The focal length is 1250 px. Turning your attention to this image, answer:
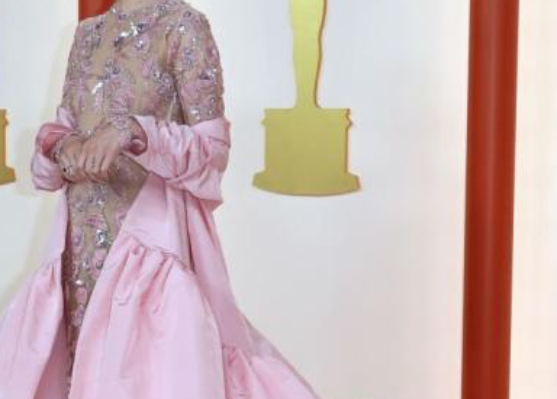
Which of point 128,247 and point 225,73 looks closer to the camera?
point 128,247

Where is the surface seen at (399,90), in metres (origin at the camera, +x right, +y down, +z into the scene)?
(0.35, -0.31, 3.66)

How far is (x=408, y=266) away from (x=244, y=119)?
0.67 meters

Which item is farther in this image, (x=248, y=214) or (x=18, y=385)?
(x=248, y=214)

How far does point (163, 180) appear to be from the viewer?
249 cm

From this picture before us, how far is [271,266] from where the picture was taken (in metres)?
3.84

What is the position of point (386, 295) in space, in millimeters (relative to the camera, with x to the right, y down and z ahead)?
(316, 282, 3696)

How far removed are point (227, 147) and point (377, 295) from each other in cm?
132

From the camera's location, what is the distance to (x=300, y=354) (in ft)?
12.5

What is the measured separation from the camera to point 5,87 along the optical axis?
13.8 feet

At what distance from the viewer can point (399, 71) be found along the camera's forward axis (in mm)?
3663

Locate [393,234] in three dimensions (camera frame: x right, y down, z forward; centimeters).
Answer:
(33, 10, 368)

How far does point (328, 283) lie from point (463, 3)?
89 cm

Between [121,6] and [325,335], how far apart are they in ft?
5.01

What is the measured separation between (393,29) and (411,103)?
219 millimetres

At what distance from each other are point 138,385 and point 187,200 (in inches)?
16.2

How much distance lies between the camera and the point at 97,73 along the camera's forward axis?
2553 millimetres

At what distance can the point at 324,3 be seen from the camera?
12.2 feet

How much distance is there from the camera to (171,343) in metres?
2.31

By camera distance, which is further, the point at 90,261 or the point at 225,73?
the point at 225,73

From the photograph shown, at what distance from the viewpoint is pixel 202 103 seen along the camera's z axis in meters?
2.47
